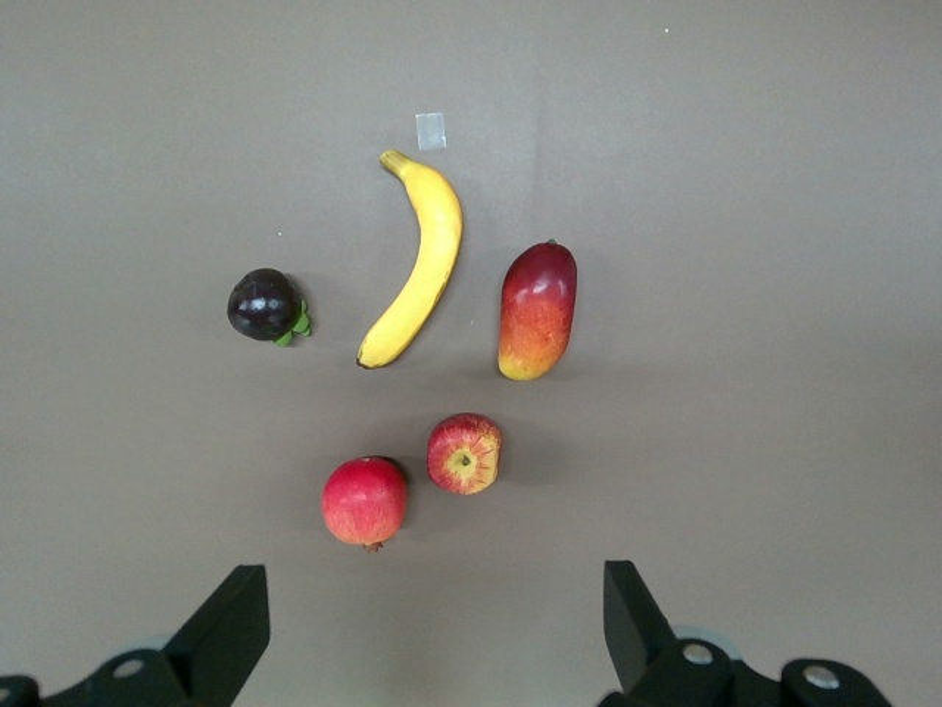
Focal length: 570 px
**Question:** Depth reading at the red-and-yellow apple located at x=462, y=457? Roughly is fine.
**Answer:** 495 millimeters

**Question:** How wide should I open the fingers to get around the red mango located at x=537, y=295? Roughly is fine.
**Answer:** 59 millimeters

**Question:** The red mango located at x=537, y=295: how long? Roughly is fine.
**Answer:** 113 millimeters

**Question:** What's the minimum gripper opening that fits around the red-and-yellow apple located at x=462, y=457? Roughly is fine.
**Answer:** 61 millimeters

